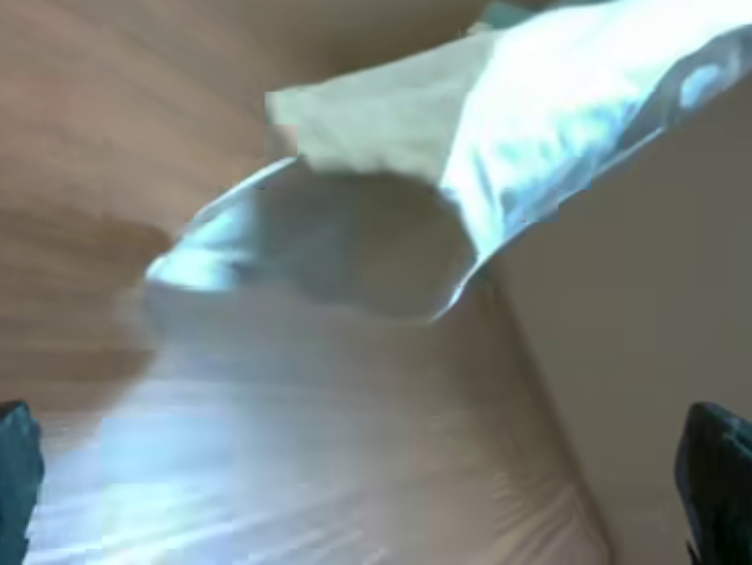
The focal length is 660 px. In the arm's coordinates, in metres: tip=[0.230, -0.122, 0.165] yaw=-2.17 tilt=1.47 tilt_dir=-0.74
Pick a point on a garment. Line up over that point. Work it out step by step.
Garment: at (587, 76)
Spot straight below the gripper: below the picture
Error right in the picture ≈ 0.053 m
Error up in the picture ≈ 0.146 m
Picture right, in the arm's axes = (cos(yaw), sin(yaw)) = (cos(-2.17), sin(-2.17)) = (-0.564, -0.826)
Picture up, in the arm's axes = (-sin(yaw), cos(yaw)) = (0.826, -0.564)
Move = error right × picture right + error up × picture up = 0.053 × (-0.564, -0.826) + 0.146 × (0.826, -0.564) = (0.091, -0.126) m
Goal = tip + move = (0.230, -0.122) + (0.091, -0.126) = (0.321, -0.248) m
Distance to move = √(0.091² + (-0.126)²) = 0.155 m
Lined up already (within 0.02 m)? 0.155 ≥ 0.02, so no
